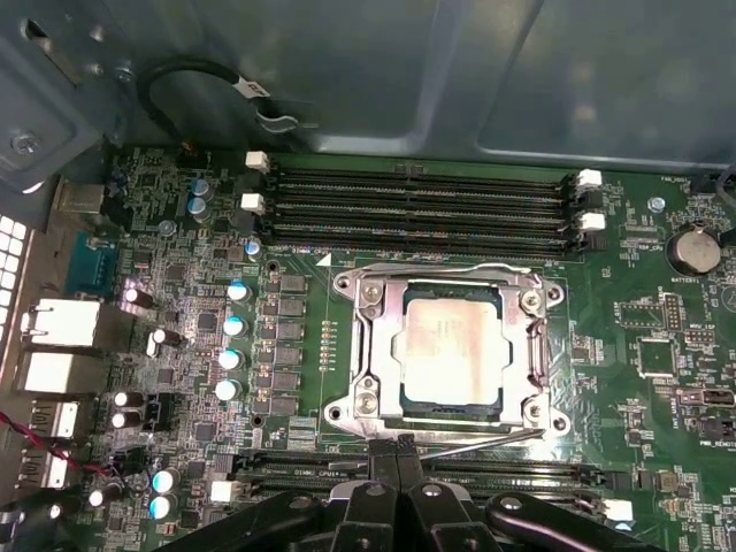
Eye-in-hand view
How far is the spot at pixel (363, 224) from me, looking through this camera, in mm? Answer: 208 millimetres
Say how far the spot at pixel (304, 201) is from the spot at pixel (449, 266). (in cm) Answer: 7.2 centimetres
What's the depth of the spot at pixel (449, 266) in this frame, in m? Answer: 0.204 metres
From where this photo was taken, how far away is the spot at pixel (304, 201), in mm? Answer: 208 millimetres
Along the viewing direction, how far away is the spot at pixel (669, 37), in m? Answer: 0.140 metres
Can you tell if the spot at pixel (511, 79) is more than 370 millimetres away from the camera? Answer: nope
